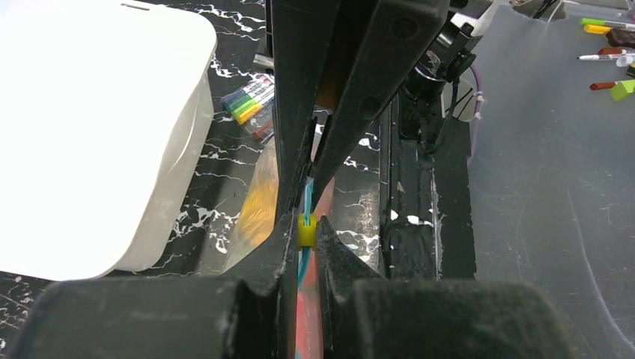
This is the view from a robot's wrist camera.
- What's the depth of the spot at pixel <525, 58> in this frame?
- Approximately 593 millimeters.
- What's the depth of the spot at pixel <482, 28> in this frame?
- Approximately 394 millimeters.
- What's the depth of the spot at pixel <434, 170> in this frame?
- Approximately 485 millimeters.
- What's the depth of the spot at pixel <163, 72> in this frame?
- Approximately 348 millimeters.
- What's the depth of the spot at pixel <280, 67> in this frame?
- Approximately 118 millimeters.
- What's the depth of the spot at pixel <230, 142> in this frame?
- Approximately 482 millimeters.
